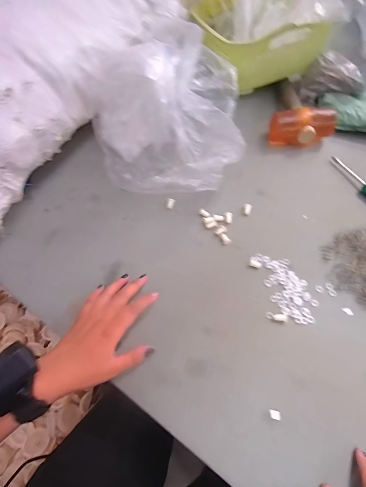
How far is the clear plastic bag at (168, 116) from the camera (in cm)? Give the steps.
Edges: (172, 19), (172, 190)
Real size ~ 27.6 cm
Apparent size = 190 - 19 = 171 px
Focal length ~ 260 px
Distance from the camera = focal length * real size / apparent size = 260 * 27.6 / 171 = 42.0 cm
